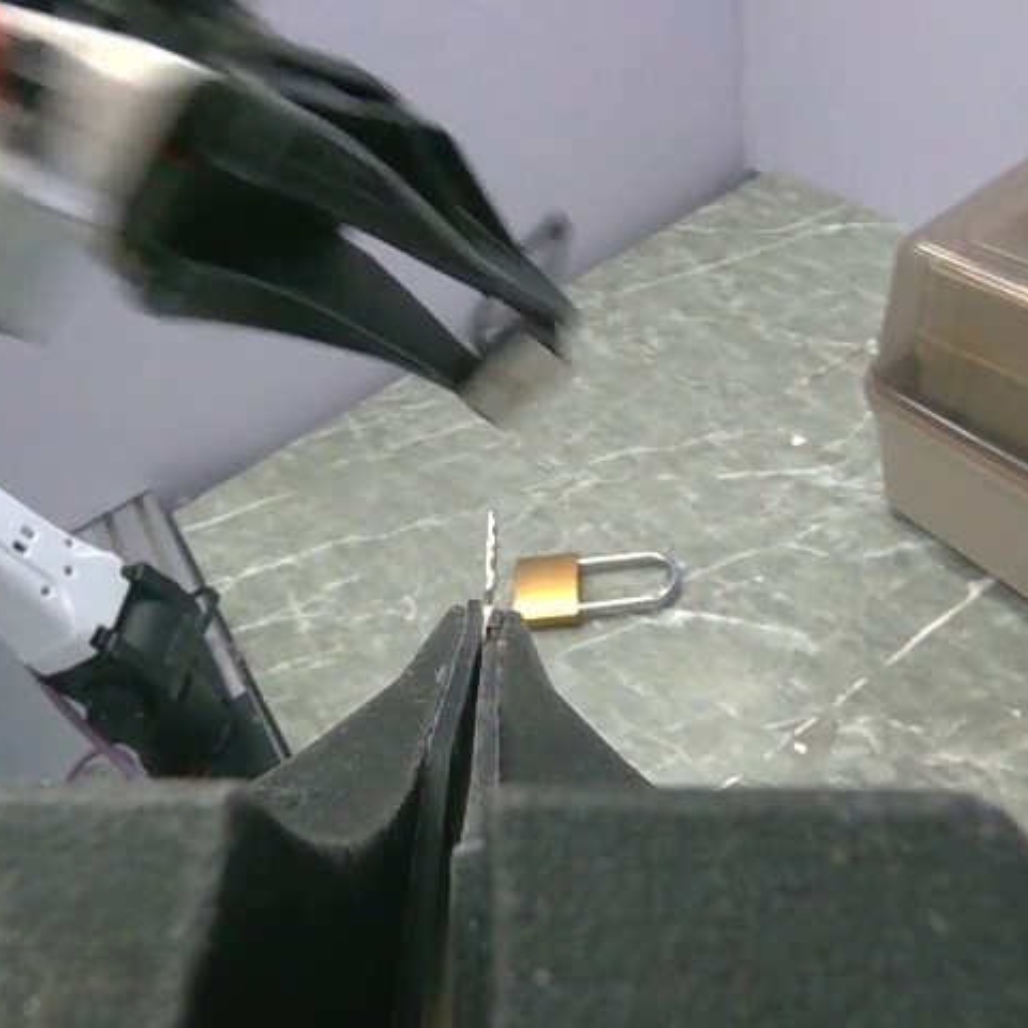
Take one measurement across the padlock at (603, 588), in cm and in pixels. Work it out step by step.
Actual size ≈ 11.5 cm
Endpoints: (514, 591), (679, 587)
Size in the image = √((679 − 514)² + (591 − 587)²) = 165 px
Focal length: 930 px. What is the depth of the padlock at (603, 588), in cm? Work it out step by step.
Depth = focal length × actual size ÷ size in the image = 930 × 11.5 ÷ 165 = 64.8 cm
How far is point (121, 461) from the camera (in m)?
0.822
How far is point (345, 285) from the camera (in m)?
0.290
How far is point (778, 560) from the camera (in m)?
0.638
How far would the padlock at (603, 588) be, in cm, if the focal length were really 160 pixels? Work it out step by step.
Depth = focal length × actual size ÷ size in the image = 160 × 11.5 ÷ 165 = 11.2 cm
